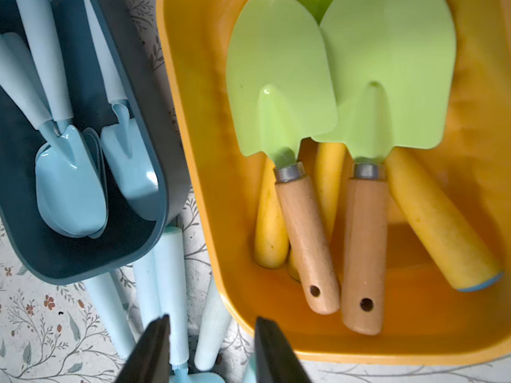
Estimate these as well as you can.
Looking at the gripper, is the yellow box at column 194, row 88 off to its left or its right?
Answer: From what I can see, left.
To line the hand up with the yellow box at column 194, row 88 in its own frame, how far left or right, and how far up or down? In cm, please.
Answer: Shift 1.6 centimetres to the left and 3.7 centimetres up.
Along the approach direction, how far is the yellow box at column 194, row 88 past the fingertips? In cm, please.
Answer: Something like 13.5 centimetres.
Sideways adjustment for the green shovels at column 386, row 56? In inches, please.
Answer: Roughly 3.6 inches to the right.
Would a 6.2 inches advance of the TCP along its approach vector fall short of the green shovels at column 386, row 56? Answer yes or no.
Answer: No
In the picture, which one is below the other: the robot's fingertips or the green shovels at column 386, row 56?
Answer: The robot's fingertips appear below the green shovels at column 386, row 56 in the picture.
